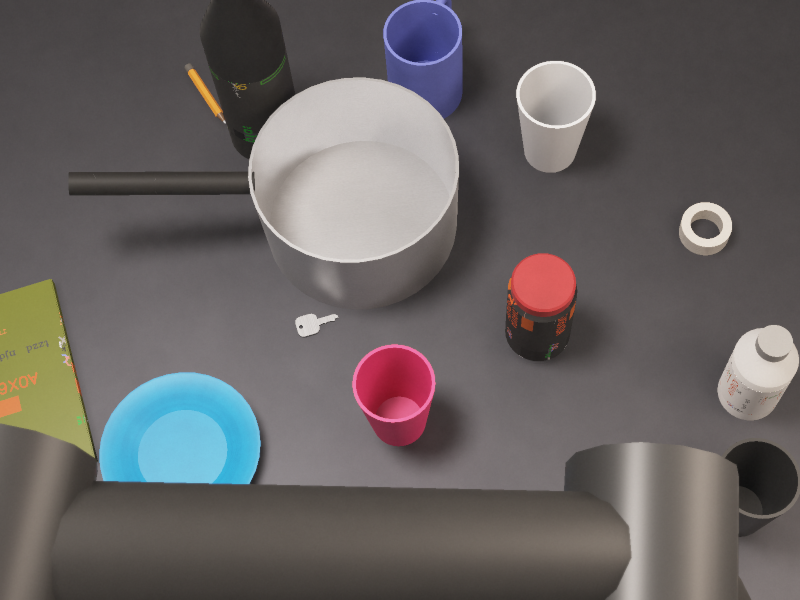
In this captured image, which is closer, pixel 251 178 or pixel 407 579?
pixel 407 579

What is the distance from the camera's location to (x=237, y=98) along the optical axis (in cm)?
133.5

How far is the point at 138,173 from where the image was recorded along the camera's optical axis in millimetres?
1296

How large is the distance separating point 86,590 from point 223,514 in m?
0.071

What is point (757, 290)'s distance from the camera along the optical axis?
1363 millimetres

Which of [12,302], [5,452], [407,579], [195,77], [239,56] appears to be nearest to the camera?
[5,452]

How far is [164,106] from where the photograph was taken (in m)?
1.480

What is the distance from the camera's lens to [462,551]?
677mm

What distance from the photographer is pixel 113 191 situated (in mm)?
1291

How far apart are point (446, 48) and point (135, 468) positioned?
1.759 ft

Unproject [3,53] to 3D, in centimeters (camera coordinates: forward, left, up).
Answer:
(151.7, 43.5, 27.0)

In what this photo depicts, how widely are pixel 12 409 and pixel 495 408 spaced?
0.465 meters

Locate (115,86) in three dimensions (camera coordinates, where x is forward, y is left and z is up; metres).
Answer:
(1.493, 0.307, 0.230)

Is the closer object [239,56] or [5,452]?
[5,452]

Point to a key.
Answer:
(312, 324)

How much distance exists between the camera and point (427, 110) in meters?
1.340

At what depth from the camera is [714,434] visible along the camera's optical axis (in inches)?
51.40

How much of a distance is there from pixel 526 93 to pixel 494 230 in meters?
0.141
